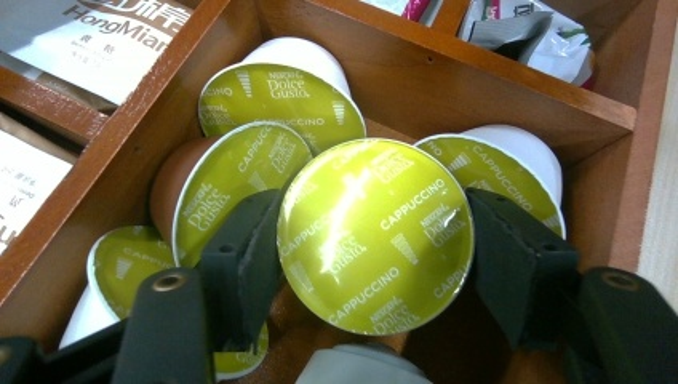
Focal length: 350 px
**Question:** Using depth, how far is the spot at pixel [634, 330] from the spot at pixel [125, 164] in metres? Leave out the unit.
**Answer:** 0.109

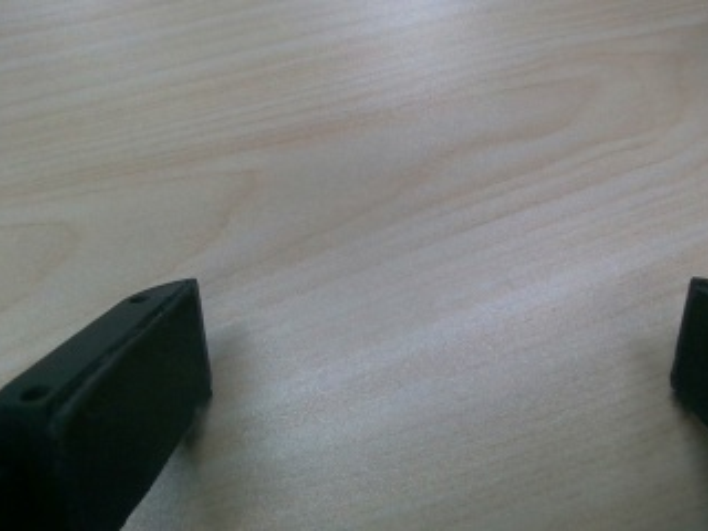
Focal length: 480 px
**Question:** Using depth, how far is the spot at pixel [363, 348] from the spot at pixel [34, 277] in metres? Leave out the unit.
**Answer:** 0.079

